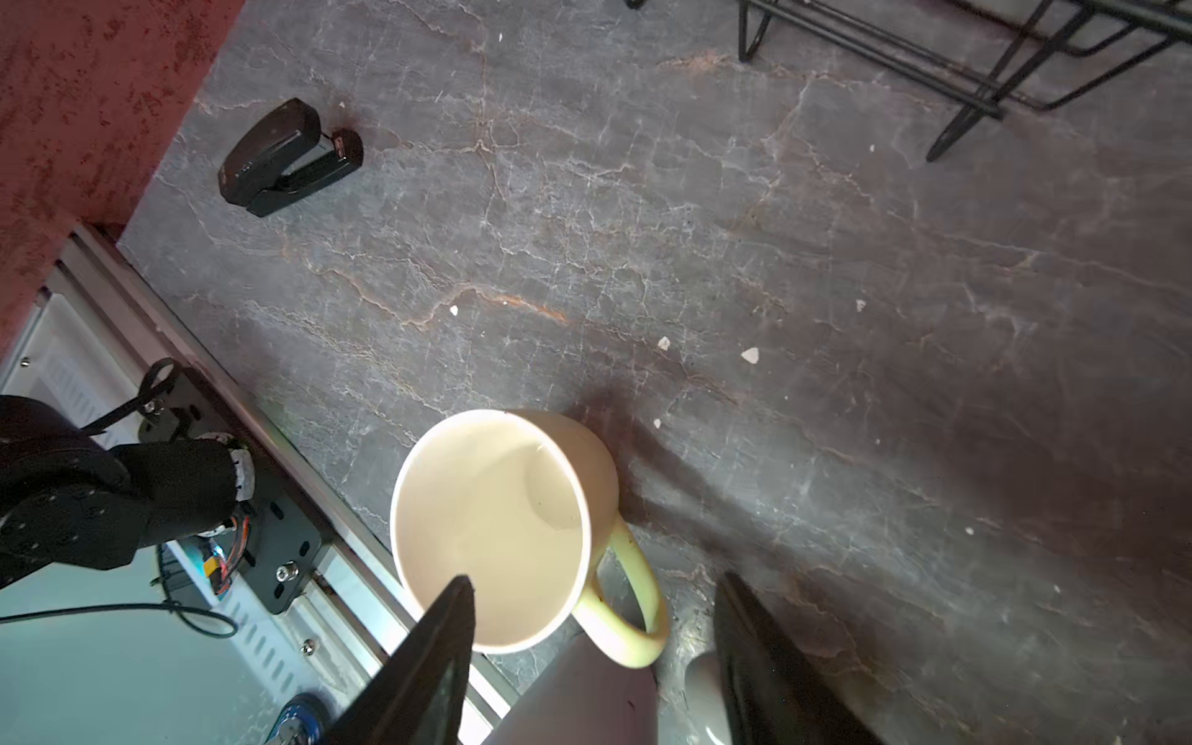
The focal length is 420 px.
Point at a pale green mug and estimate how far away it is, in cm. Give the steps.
Pixel: (490, 528)
Edge pixels: (390, 518), (638, 545)
Span in pixels = √((638 - 390)² + (545 - 518)²) = 249 px
True span ≈ 11.6 cm
Depth = focal length × true span / span in pixels = 420 × 11.6 / 249 = 19.6 cm
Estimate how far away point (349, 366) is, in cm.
30.8
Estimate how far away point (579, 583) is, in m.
0.146
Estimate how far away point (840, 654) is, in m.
0.212
